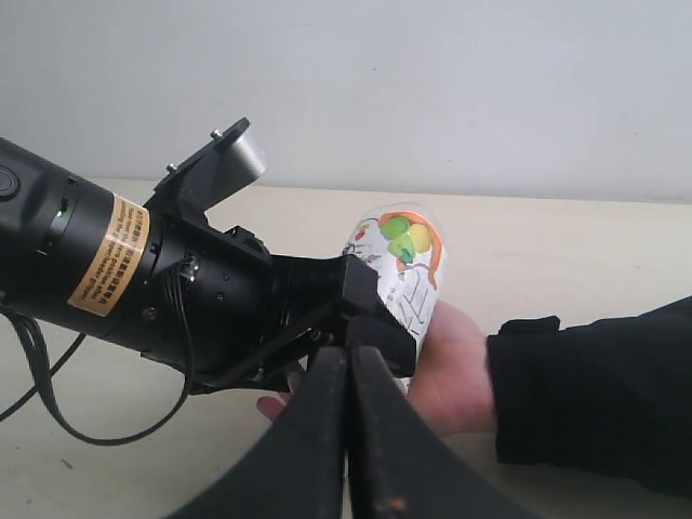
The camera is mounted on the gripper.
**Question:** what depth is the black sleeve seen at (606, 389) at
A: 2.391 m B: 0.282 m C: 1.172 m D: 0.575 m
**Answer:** B: 0.282 m

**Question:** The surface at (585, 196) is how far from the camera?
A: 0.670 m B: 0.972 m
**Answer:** A: 0.670 m

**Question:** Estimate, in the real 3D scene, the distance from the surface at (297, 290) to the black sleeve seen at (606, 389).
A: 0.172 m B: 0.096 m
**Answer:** A: 0.172 m

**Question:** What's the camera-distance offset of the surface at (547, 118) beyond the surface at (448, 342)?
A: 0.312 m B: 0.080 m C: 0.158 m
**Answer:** A: 0.312 m

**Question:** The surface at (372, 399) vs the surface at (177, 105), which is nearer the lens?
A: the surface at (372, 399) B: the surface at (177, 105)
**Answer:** A: the surface at (372, 399)

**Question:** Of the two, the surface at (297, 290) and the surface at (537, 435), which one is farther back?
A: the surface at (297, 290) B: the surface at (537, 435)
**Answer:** B: the surface at (537, 435)

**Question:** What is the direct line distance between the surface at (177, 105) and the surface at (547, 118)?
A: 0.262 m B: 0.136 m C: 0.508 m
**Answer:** C: 0.508 m

